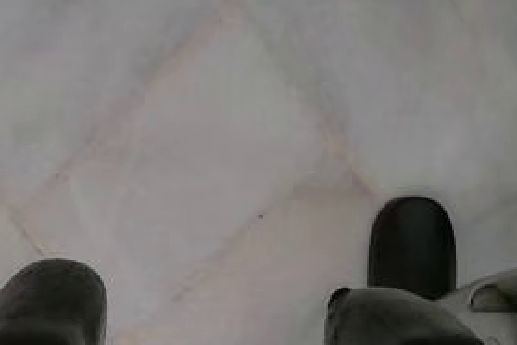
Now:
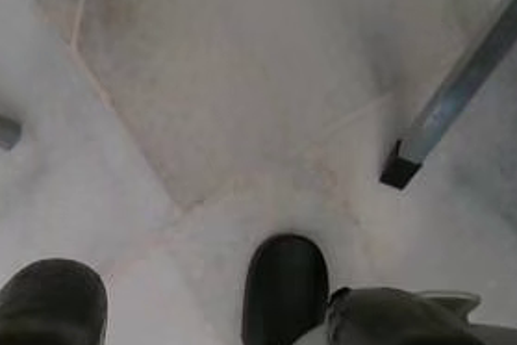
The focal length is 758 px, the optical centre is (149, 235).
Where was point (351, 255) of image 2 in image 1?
[431, 3]
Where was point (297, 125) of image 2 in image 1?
out of view
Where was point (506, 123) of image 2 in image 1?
out of view
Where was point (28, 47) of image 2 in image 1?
out of view
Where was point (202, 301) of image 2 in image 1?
[285, 64]
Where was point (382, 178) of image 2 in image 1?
out of view
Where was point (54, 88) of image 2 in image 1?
out of view
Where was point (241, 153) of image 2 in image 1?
out of view
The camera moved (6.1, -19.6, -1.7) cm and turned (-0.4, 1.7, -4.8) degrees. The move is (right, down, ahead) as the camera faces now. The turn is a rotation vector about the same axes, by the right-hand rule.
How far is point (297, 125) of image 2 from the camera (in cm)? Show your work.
In image 1: out of view, so can't triangulate
Depth by eye ≈ 64.1 cm
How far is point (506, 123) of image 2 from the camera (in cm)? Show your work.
In image 1: out of view, so can't triangulate
Depth by eye ≈ 63.4 cm
